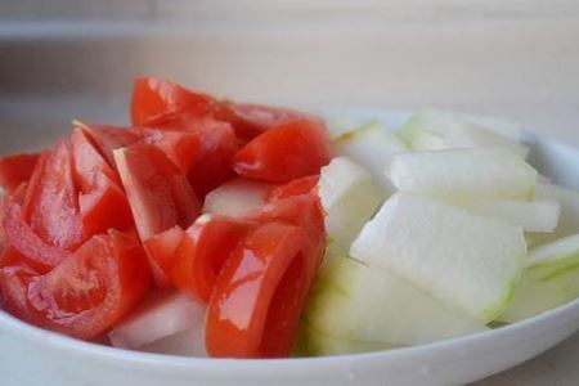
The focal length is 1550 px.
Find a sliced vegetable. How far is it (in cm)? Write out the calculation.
Position in the image: (378, 309)
Edges: (309, 299), (487, 327)
Span in pixels = √((487 - 309)² + (327 - 299)²) = 180 px
Actual span ≈ 5.2 cm
Distance = focal length · actual span / span in pixels = 1550 · 5.2 / 180 = 44.8 cm
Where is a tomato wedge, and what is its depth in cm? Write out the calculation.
Position in the image: (156, 196)
Edges: (140, 144), (167, 284)
Span in pixels = √((167 - 140)² + (284 - 144)²) = 143 px
Actual span ≈ 4.5 cm
Distance = focal length · actual span / span in pixels = 1550 · 4.5 / 143 = 48.8 cm
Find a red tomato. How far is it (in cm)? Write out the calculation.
Position in the image: (260, 295)
Edges: (233, 357), (290, 224)
Span in pixels = √((290 - 233)² + (357 - 224)²) = 145 px
Actual span ≈ 4.1 cm
Distance = focal length · actual span / span in pixels = 1550 · 4.1 / 145 = 43.8 cm
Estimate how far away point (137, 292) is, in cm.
46.2
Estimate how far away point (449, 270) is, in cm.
45.7
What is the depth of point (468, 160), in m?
0.505
